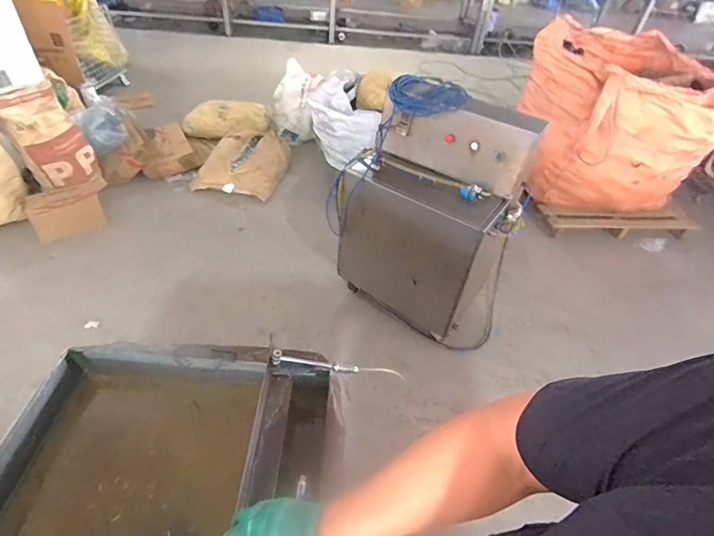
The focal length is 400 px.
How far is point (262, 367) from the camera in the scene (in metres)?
0.83

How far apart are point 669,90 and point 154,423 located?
2706 millimetres

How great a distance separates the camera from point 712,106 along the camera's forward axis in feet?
7.12

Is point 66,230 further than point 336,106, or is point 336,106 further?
point 336,106

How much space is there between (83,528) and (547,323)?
6.505ft

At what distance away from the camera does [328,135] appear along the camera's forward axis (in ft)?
8.97

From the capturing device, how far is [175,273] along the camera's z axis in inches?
87.90

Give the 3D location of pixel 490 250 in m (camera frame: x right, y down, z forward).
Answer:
(0.682, -0.089, 2.079)

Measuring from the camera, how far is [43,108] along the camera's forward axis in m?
2.20

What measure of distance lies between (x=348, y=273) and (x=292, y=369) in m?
1.22

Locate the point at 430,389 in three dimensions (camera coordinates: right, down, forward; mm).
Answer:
(323, 538, 1783)

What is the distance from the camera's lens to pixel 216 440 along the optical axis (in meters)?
0.88

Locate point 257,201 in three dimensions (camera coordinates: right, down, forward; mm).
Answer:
(-669, -446, 2681)

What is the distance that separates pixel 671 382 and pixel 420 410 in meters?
1.58

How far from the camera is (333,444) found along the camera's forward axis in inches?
30.03

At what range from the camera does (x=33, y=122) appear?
2.14 m

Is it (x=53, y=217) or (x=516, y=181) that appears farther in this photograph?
(x=53, y=217)

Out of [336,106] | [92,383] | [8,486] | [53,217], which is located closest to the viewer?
[8,486]

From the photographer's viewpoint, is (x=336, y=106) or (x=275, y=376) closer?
(x=275, y=376)

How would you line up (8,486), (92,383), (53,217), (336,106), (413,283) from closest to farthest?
(8,486)
(92,383)
(413,283)
(53,217)
(336,106)

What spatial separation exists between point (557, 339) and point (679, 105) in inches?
53.93

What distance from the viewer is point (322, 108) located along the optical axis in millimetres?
2703

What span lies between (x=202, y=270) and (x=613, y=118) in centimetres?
250.0
